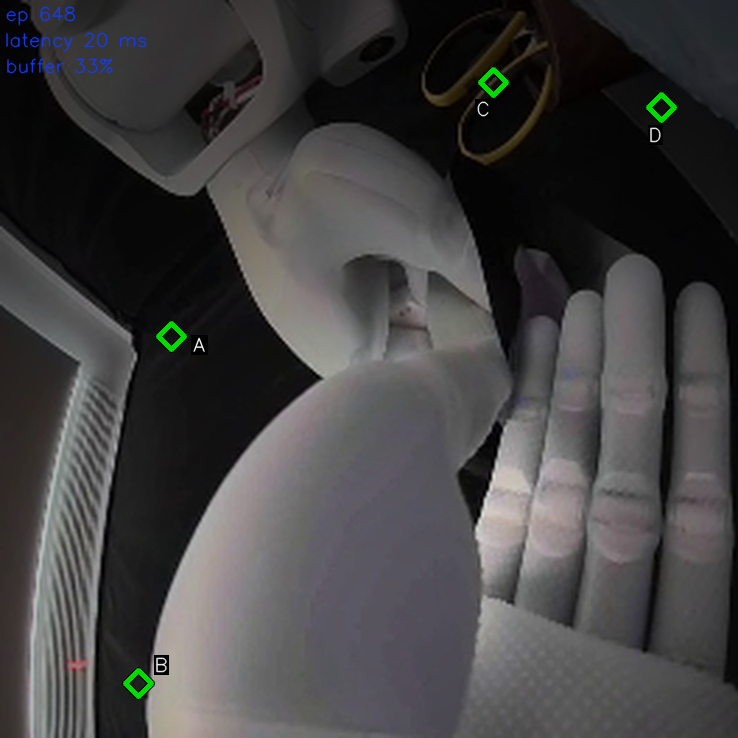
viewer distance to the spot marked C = 221 mm
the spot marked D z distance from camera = 226 mm
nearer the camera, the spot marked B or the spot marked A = The spot marked B
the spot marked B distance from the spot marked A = 911 mm
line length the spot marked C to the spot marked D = 156 mm
